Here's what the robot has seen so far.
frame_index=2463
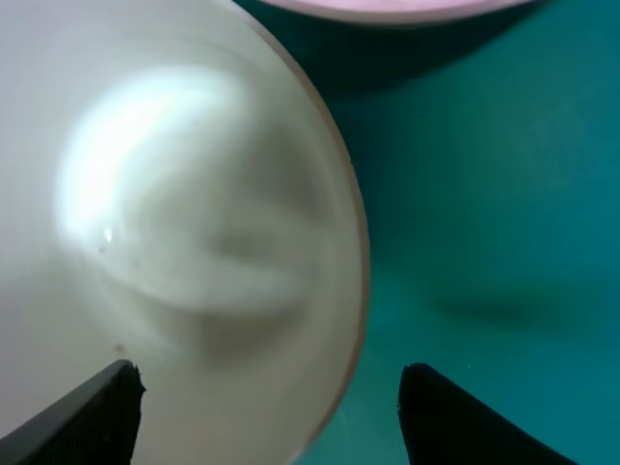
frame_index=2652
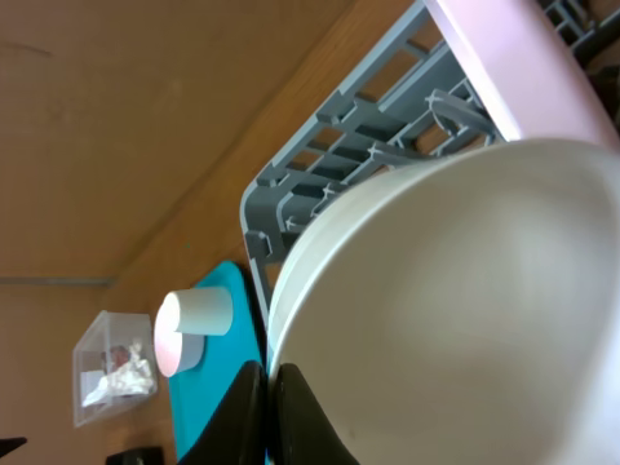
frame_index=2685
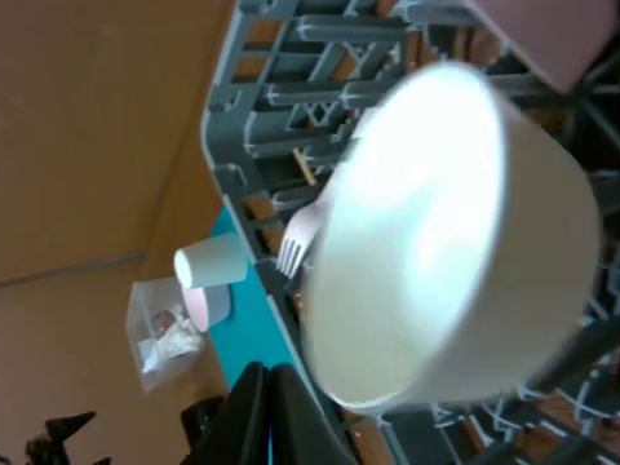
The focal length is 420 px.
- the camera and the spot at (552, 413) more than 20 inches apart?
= No
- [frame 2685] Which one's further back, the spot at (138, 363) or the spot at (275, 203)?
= spot at (138, 363)
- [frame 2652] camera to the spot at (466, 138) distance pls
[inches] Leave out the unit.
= 13.4
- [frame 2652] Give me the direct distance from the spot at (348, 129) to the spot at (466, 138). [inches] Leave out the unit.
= 3.7
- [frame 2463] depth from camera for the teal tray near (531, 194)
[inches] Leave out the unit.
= 4.5
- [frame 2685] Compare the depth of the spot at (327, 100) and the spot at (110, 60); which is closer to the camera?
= spot at (327, 100)
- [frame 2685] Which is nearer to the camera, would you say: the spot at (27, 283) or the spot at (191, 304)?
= spot at (191, 304)
